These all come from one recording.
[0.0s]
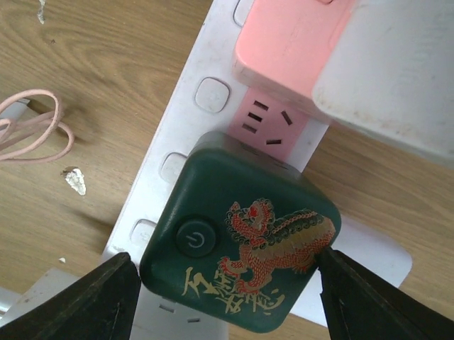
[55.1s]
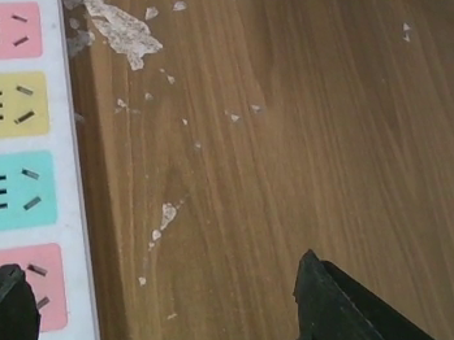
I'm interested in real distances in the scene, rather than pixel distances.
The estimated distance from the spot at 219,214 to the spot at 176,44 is 4 inches.
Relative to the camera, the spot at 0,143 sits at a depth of 8 inches.
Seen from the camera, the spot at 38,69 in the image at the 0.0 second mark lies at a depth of 6 inches.
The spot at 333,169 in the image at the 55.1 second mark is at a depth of 12 inches.
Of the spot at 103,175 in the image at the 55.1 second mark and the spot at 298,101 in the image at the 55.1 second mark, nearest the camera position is the spot at 103,175 in the image at the 55.1 second mark.
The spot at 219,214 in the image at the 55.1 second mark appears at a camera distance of 11 inches.
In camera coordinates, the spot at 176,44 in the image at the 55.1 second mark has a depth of 12 inches.
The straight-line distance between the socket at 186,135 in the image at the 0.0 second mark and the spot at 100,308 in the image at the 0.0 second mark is 3 inches.
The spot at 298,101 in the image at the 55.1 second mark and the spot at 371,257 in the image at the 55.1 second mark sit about 4 inches from each other.
